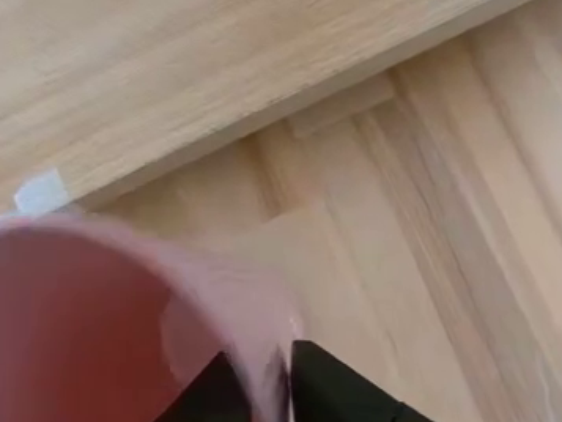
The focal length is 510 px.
How far are the pincers' tips from the pink cup at column 29, row 372? (Unit: cm)
Answer: 7.1
